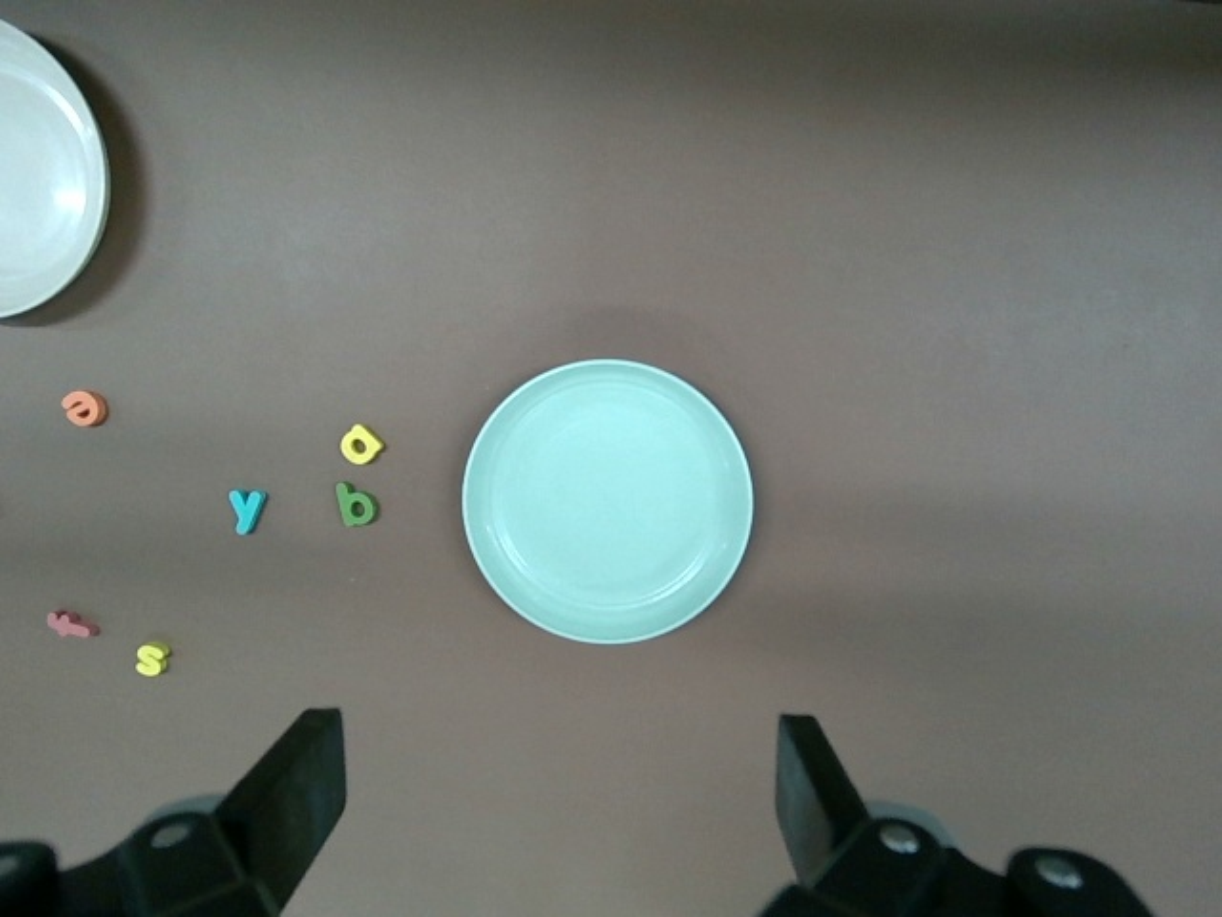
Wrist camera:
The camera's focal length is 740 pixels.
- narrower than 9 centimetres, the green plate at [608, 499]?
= No.
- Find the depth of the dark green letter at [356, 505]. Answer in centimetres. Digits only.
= 54.1
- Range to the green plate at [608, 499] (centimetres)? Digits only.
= 52.6
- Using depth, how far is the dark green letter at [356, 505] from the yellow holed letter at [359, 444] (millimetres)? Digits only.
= 45
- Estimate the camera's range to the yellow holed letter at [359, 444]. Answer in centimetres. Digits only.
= 53.5
